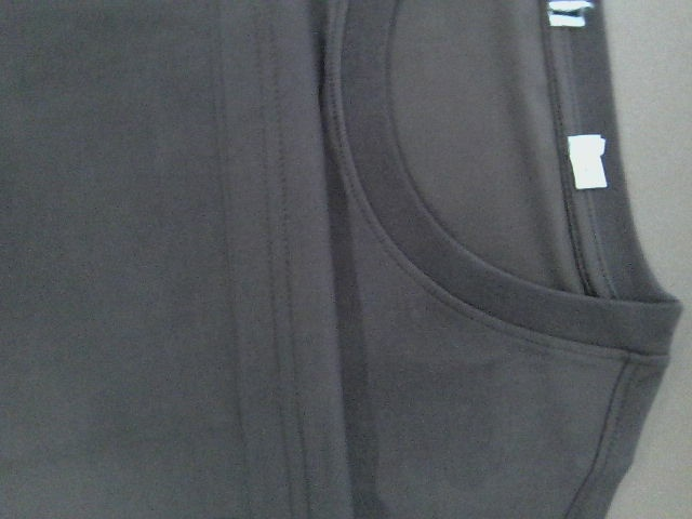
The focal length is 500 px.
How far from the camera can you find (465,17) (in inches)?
7.16

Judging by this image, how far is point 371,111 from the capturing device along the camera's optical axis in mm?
182

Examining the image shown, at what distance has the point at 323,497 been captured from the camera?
6.88 inches

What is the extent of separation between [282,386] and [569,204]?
0.122 meters

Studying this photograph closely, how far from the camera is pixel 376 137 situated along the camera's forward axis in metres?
0.181

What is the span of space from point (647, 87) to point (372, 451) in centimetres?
16.6

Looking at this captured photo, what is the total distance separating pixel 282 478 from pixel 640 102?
0.615 ft

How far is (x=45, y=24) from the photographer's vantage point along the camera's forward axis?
7.15 inches

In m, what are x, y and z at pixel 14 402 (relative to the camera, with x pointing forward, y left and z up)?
(0.175, 0.117, -0.051)

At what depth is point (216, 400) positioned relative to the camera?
0.176 metres

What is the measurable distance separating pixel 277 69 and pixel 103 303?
10.4cm

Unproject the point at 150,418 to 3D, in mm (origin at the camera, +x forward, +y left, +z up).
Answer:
(175, 69, -56)

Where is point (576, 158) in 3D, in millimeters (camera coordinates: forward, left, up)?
(181, -83, 36)

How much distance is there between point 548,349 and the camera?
0.587 feet

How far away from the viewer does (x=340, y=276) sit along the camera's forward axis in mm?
178

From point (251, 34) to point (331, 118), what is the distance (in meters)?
0.042

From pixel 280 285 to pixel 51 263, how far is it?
3.21 inches

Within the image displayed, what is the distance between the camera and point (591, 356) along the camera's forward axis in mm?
180
